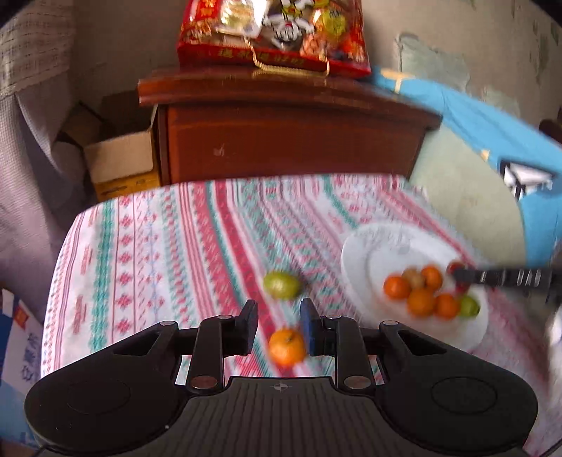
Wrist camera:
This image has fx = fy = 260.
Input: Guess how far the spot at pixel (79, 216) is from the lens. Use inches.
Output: 11.1 in
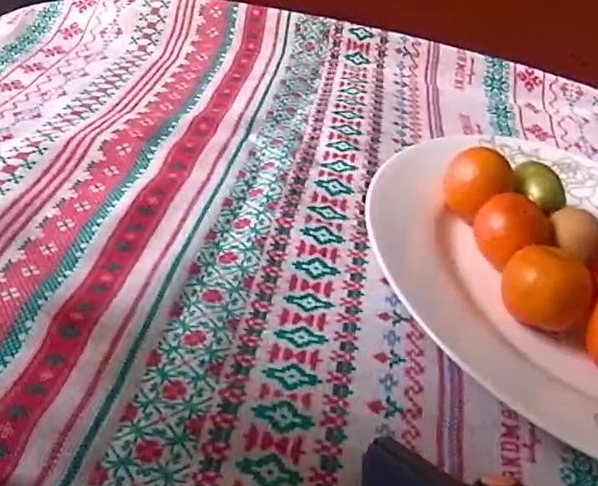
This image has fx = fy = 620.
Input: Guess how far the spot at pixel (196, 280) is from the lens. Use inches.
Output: 8.6 in
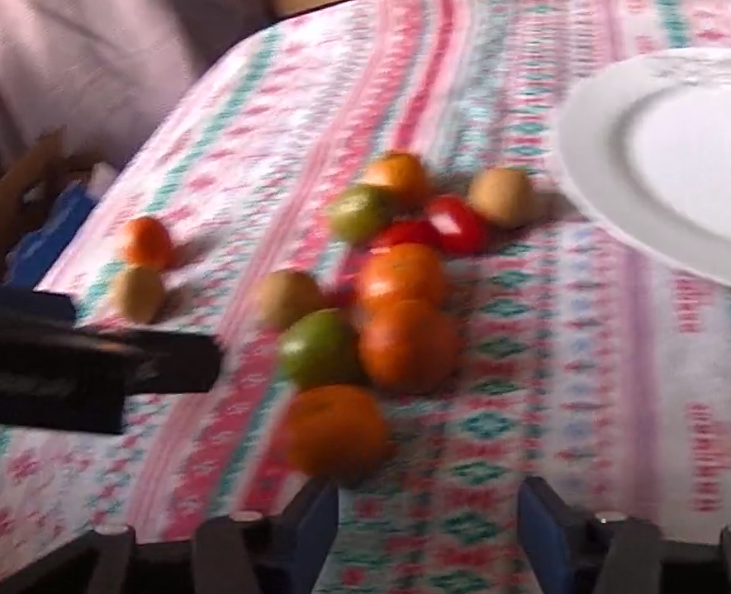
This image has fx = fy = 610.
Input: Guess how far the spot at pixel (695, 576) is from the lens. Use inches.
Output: 3.0 in
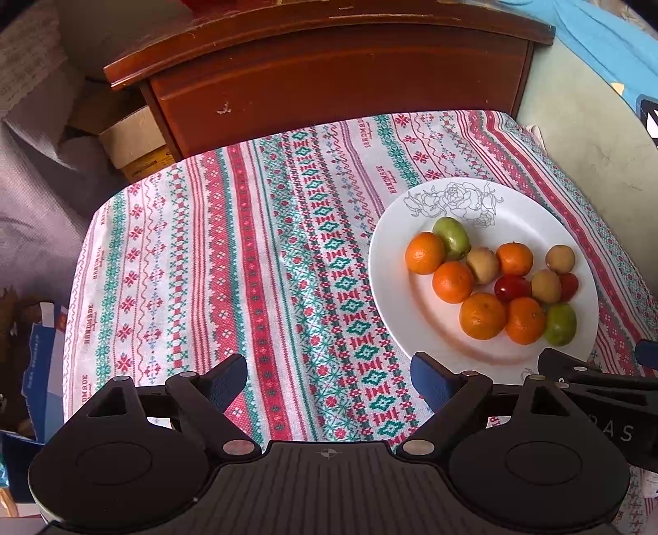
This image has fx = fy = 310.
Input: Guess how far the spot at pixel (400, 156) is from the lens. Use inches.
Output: 12.2 in
